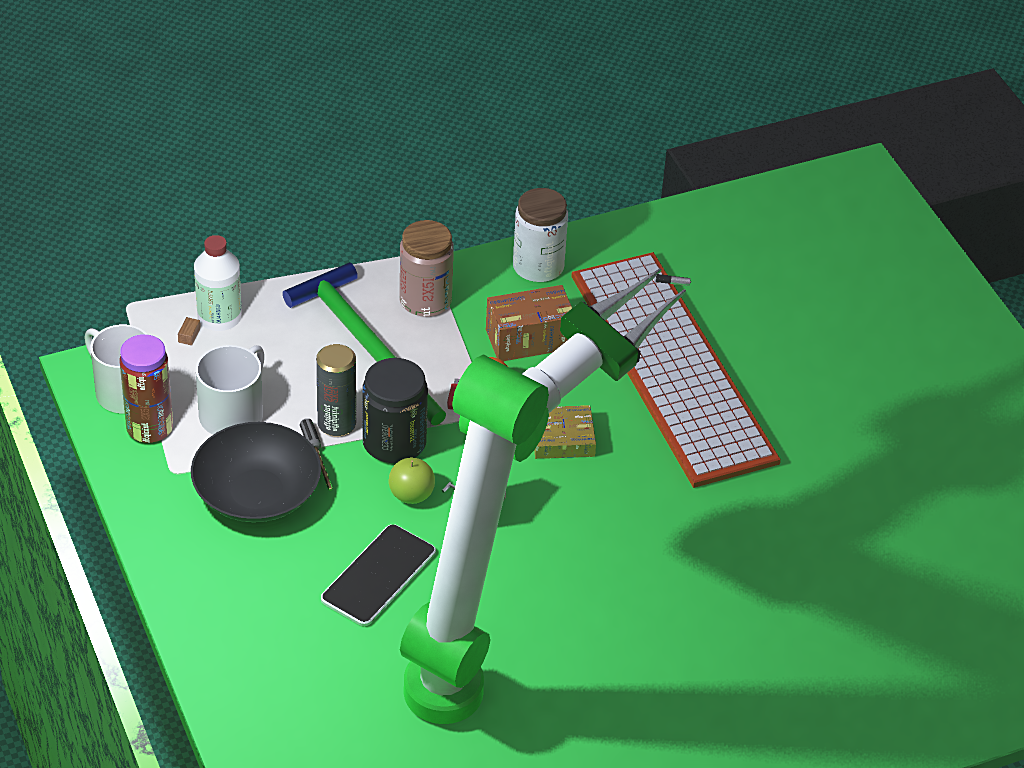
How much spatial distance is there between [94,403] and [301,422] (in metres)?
0.290

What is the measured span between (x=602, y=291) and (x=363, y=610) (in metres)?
0.672

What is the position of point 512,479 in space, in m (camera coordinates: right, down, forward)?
(0.001, 0.129, 3.470)

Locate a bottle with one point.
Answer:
(217, 286)

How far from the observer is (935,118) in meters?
4.727

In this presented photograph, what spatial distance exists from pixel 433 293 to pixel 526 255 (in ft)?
0.514

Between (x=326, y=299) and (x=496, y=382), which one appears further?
(x=326, y=299)

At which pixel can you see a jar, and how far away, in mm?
(426, 268), 3599 mm

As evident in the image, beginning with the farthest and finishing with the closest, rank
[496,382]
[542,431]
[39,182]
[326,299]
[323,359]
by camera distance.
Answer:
[39,182], [326,299], [323,359], [542,431], [496,382]

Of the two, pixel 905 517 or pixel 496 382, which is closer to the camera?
pixel 496 382

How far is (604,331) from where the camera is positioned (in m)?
3.203

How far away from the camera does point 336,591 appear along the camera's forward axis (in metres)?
3.313

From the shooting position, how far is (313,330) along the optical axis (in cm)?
364.7

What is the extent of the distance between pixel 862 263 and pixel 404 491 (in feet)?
2.733

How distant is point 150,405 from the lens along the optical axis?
3.426m

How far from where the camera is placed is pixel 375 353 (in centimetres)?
359.2

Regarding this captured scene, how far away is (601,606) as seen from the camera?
3.325m

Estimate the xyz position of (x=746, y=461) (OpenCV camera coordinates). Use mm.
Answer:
(318, 105, 3490)

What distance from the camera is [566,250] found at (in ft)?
12.421
